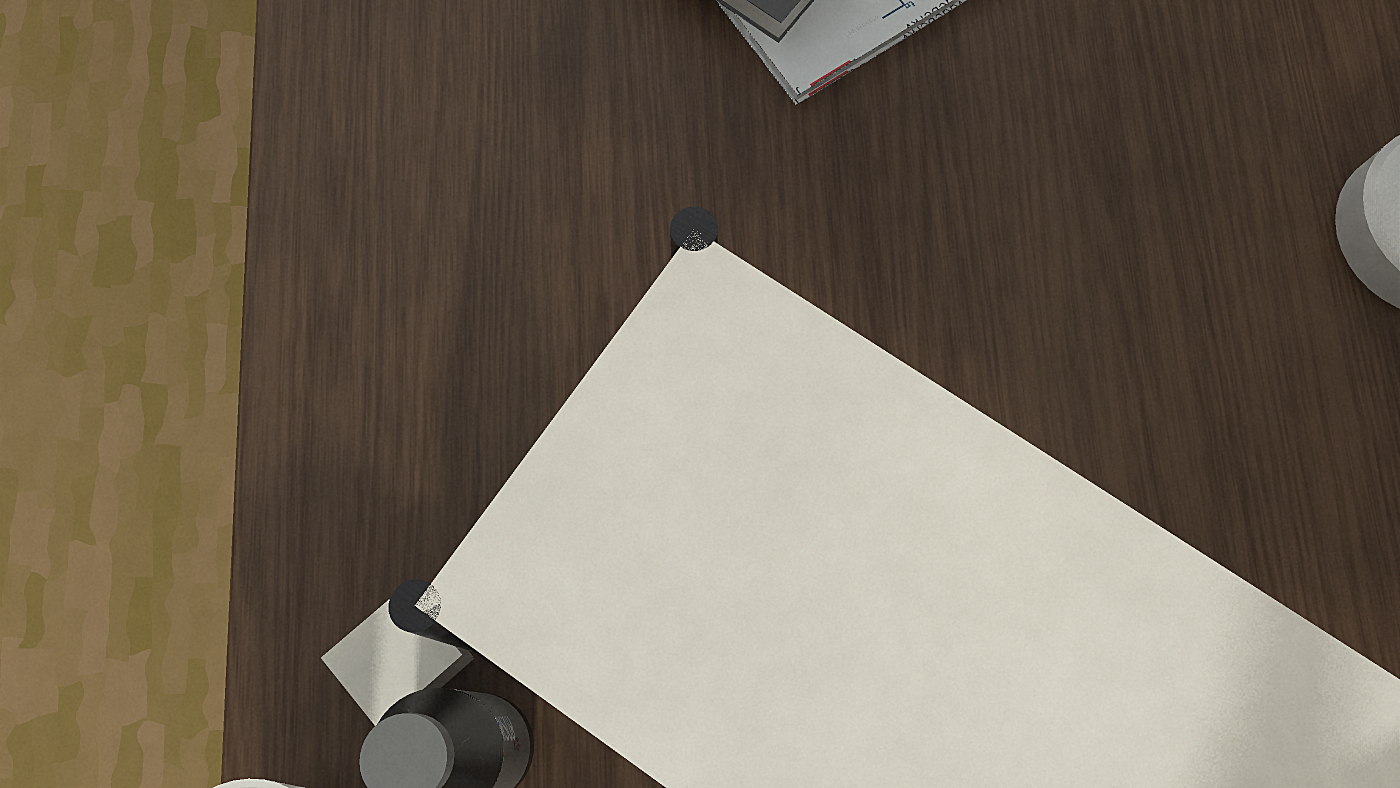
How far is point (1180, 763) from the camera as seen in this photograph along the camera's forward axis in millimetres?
397

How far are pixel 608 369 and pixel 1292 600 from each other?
37.1cm

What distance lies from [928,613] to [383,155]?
0.395 meters

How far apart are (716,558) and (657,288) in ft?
0.335

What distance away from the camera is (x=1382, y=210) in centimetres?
59.6

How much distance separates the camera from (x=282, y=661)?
1.869 feet

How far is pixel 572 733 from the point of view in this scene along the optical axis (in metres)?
0.562

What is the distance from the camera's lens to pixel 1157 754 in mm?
398

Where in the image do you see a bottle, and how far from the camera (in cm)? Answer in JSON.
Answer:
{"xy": [448, 742], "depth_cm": 41.6}

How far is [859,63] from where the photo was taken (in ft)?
2.148

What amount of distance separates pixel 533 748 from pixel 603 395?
214mm

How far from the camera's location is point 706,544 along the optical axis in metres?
0.415

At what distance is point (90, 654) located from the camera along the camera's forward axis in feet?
3.945

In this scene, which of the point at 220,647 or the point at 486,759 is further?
the point at 220,647

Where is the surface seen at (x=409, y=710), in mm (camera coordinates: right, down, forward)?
(-107, 117, 439)

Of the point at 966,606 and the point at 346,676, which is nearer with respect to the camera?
the point at 966,606

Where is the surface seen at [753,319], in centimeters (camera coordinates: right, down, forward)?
(2.0, -2.7, 43.7)

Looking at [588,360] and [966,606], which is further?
[588,360]
